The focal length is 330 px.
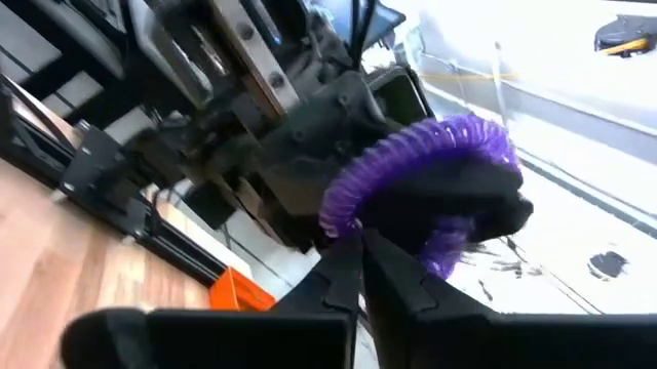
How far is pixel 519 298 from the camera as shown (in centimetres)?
336.1

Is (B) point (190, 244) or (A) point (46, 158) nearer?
(A) point (46, 158)

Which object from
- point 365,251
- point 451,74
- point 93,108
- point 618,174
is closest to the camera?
point 365,251

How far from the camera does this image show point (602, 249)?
3.03 meters

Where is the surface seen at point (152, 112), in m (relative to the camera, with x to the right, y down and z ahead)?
(-0.442, -0.188, 0.830)

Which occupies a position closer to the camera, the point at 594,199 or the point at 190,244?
the point at 190,244

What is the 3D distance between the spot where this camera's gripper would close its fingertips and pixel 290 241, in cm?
6.3

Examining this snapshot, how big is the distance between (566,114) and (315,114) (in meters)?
3.58

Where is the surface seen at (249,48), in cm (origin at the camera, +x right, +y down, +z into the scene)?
(-2.9, -5.0, 12.0)

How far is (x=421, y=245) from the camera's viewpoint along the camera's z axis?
3.93 inches

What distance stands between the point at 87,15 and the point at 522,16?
10.325 feet

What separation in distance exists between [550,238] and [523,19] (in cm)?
205.4

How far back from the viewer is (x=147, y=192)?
56.6 centimetres

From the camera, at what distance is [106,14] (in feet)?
2.60

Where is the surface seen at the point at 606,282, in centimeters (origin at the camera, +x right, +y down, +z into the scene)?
(253.5, 87.0, 303.5)

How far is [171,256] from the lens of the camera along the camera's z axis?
21.57 inches

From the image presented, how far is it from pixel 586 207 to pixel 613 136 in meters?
0.76

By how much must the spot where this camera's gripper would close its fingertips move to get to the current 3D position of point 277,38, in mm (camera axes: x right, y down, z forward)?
(-34, -86, 41)

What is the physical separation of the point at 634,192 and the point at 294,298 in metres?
3.72

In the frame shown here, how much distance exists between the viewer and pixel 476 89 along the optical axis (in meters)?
3.72

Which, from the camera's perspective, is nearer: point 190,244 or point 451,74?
point 190,244

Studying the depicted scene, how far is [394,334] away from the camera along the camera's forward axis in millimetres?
70

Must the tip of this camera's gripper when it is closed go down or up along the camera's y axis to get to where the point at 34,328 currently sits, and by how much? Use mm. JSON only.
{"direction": "down", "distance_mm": 109}

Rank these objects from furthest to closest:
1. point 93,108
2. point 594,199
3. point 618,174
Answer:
point 594,199 → point 618,174 → point 93,108

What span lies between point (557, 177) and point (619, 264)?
0.92 m

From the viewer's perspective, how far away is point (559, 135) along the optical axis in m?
3.13

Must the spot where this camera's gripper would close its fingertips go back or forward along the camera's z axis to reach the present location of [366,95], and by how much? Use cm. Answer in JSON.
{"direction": "forward", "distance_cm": 2.2}
